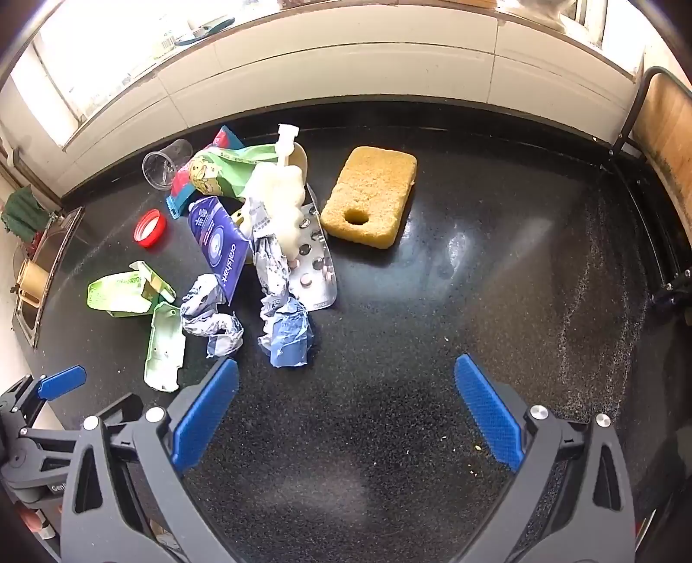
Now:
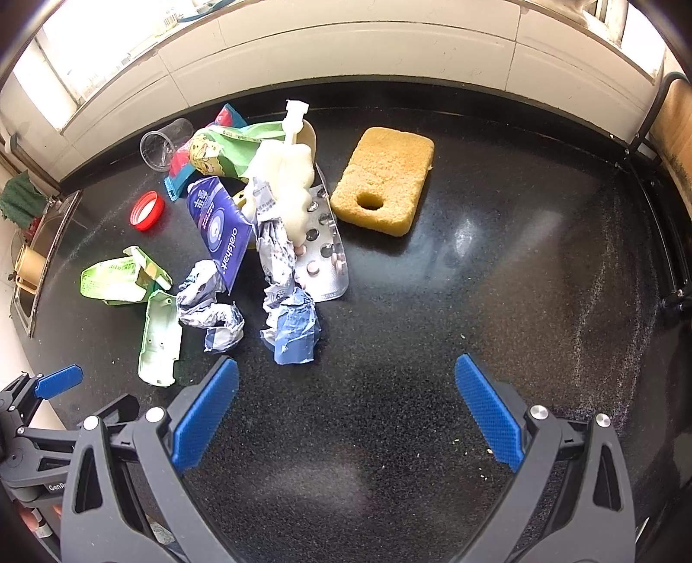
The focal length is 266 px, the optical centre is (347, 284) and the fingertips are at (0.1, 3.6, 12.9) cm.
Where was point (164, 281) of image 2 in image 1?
[168, 294]
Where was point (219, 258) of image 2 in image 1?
[220, 272]
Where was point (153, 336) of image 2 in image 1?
[158, 345]
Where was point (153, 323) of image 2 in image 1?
[158, 333]
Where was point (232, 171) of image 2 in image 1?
[230, 191]
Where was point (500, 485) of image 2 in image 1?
[491, 481]
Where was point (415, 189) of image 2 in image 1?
[398, 204]
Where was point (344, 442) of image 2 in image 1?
[337, 440]
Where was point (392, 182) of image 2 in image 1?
[376, 199]
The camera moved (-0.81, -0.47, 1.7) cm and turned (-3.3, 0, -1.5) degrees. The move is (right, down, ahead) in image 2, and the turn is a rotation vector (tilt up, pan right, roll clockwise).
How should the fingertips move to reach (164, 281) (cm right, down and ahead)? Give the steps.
Same point in image 1: (168, 294)
Lens distortion: too large to triangulate
Estimated depth: about 21.7 cm
Right of the camera: about -18.0 cm
Down from the camera: about -0.3 cm
From the fingertips = (right, down, depth) - fingertips = (-18.0, -0.3, 21.7) - (0.1, 3.6, 12.9) = (-18.1, -3.9, 8.8) cm
If I closed now, would that point be between the fingertips? no
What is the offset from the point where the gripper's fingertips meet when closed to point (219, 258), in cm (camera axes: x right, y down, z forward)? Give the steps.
Same point in image 1: (220, 272)
Lens distortion: small
Corrected for the turn = (220, 272) rotated by (3.3, 0, 1.5) degrees = (220, 253)
Disparity in y = 253 - 258 = -5 px, too small to triangulate
Estimated depth: about 19.0 cm
Right of the camera: about -10.0 cm
Down from the camera: about -2.0 cm
From the fingertips = (right, down, depth) - fingertips = (-10.0, -2.0, 19.0) - (0.1, 3.6, 12.9) = (-10.1, -5.6, 6.1) cm
If I closed now, would that point be between the fingertips? no
